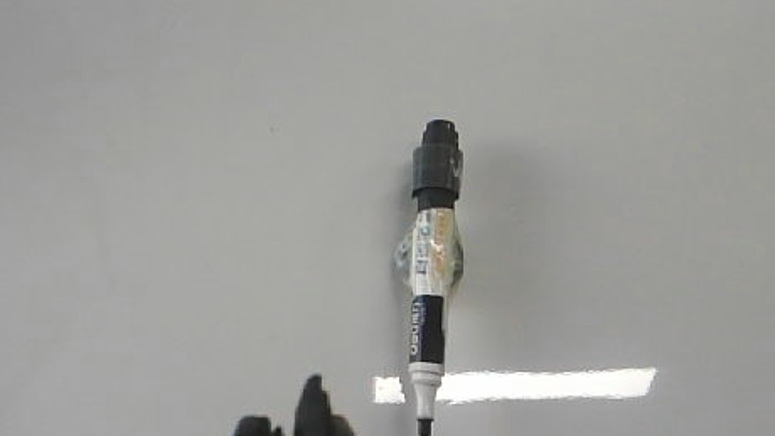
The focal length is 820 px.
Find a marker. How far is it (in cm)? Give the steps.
Location: (435, 256)
Edge pixels: (432, 122), (432, 423)
Apparent span = 423 - 122 = 301 px
Physical span ≈ 12.5 cm
Distance = focal length · physical span / apparent span = 820 · 12.5 / 301 = 34.1 cm
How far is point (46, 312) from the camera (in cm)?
36.9
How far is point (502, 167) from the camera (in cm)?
37.6
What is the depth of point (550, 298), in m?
0.363
